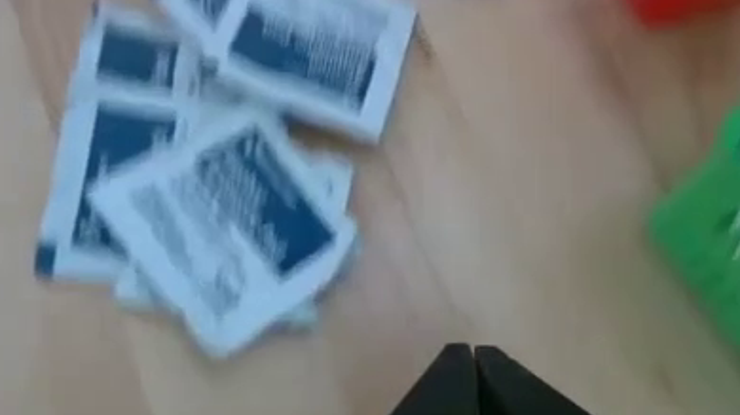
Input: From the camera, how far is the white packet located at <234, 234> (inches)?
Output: It's roughly 6.0 in from the lens.
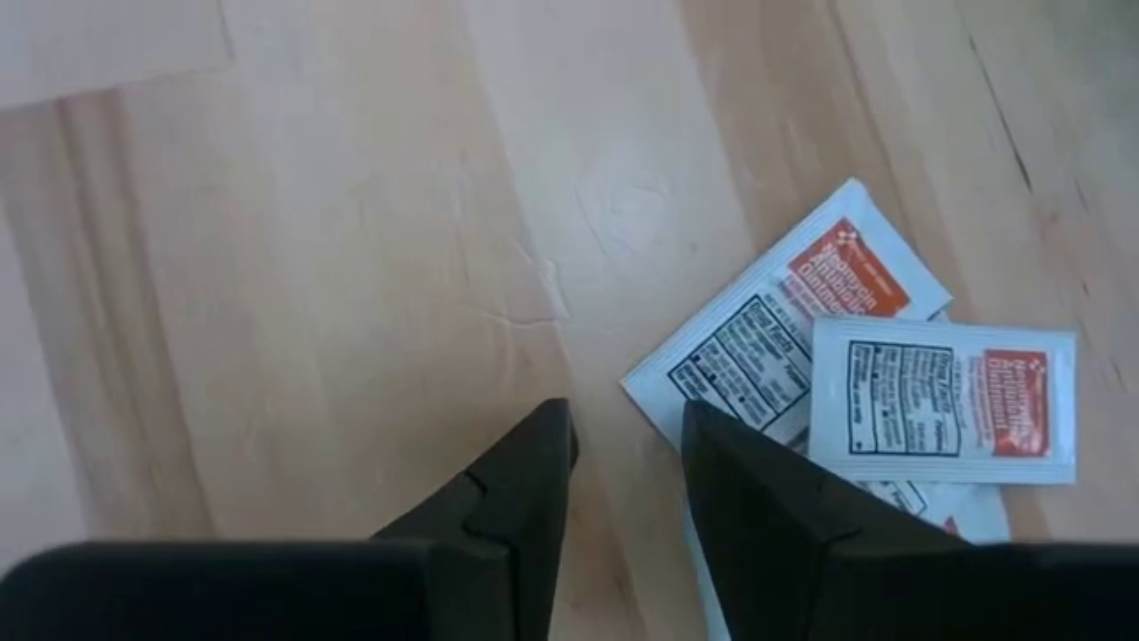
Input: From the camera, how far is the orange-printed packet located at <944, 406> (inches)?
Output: It's roughly 4.6 in from the lens.
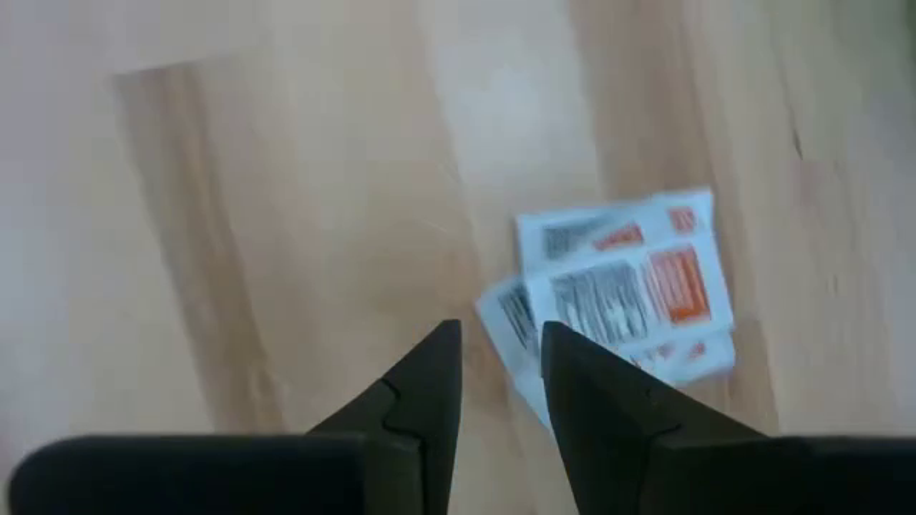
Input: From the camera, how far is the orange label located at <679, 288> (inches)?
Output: It's roughly 6.0 in from the lens.
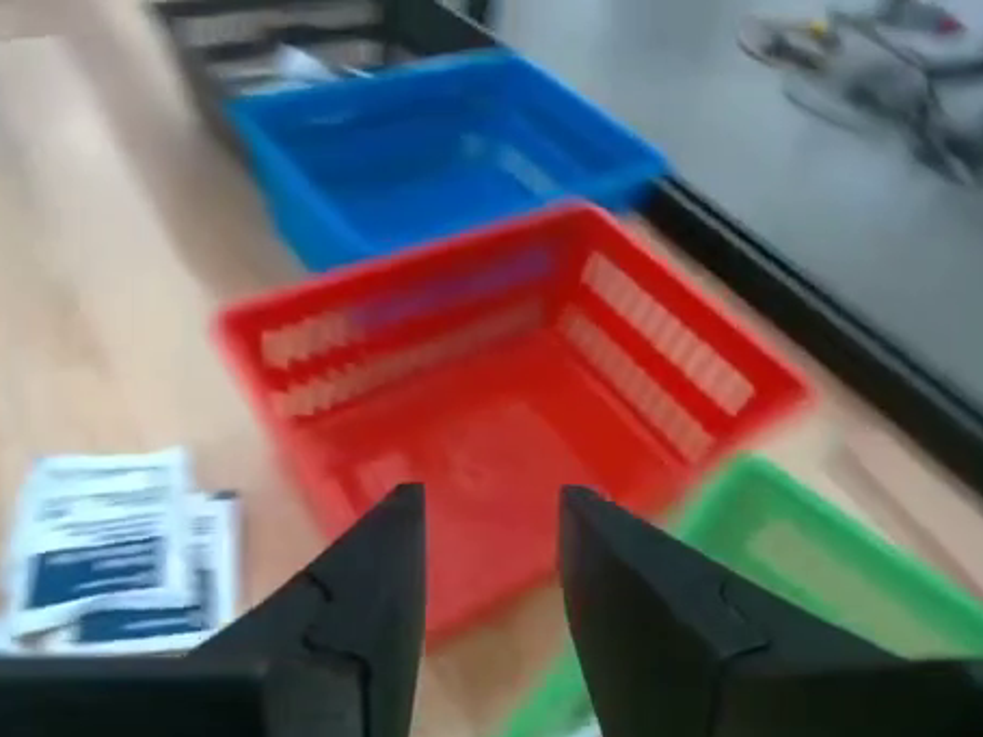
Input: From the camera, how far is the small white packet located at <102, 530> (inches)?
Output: It's roughly 8.4 in from the lens.
